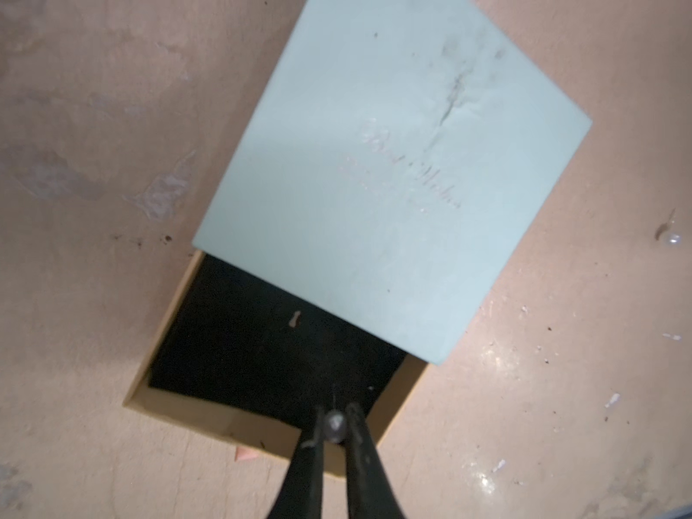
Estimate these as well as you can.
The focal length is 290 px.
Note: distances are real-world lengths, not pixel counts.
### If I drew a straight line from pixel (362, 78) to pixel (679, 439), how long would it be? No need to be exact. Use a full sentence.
Between pixel (362, 78) and pixel (679, 439), the distance is 30 centimeters.

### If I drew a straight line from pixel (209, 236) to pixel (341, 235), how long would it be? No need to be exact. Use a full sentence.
Between pixel (209, 236) and pixel (341, 235), the distance is 4 centimeters.

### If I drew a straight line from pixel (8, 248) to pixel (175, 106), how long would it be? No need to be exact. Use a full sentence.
Between pixel (8, 248) and pixel (175, 106), the distance is 7 centimeters.

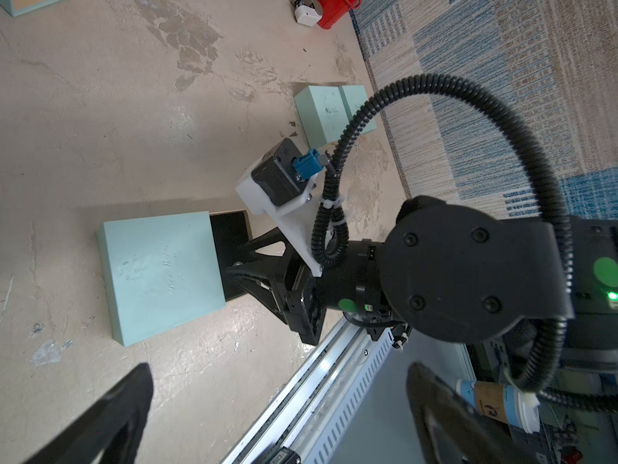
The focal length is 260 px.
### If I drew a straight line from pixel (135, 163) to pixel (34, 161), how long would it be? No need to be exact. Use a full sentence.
Between pixel (135, 163) and pixel (34, 161), the distance is 7 centimeters.

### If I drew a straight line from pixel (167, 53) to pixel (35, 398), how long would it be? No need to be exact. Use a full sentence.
Between pixel (167, 53) and pixel (35, 398), the distance is 31 centimeters.

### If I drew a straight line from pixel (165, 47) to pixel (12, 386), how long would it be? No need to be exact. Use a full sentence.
Between pixel (165, 47) and pixel (12, 386), the distance is 31 centimeters.

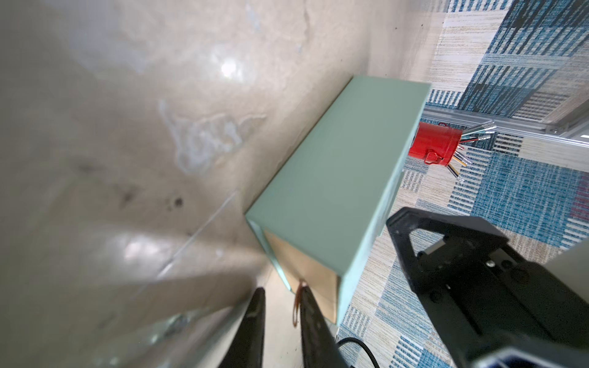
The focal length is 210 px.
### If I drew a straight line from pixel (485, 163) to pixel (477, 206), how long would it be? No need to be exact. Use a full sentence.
Between pixel (485, 163) and pixel (477, 206), the distance is 13 centimeters.

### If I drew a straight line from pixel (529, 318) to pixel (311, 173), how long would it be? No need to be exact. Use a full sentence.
Between pixel (529, 318) and pixel (311, 173), the distance is 16 centimeters.

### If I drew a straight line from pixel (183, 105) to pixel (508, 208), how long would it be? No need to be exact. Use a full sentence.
Between pixel (183, 105) and pixel (508, 208), the distance is 88 centimeters.

